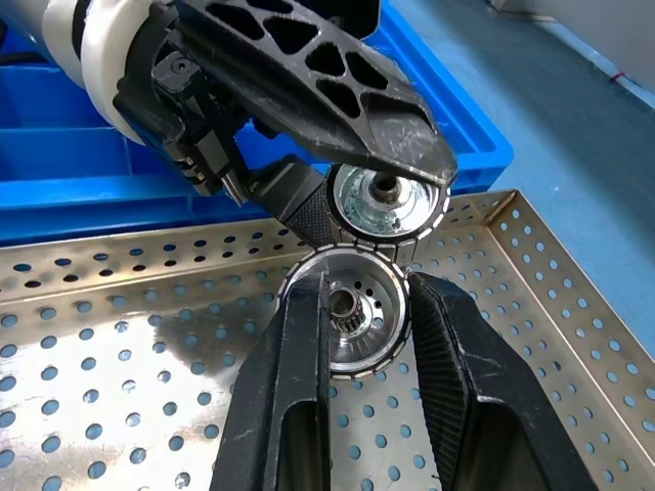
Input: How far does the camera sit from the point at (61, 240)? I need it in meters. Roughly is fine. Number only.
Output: 0.16
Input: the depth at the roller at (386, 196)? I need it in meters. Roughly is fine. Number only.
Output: 0.10
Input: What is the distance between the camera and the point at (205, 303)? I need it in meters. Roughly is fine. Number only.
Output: 0.21
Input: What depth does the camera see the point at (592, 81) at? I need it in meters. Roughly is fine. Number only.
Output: 0.53
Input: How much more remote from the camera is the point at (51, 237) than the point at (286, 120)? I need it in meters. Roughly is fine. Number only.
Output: 0.09
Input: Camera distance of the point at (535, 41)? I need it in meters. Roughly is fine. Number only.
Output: 0.57
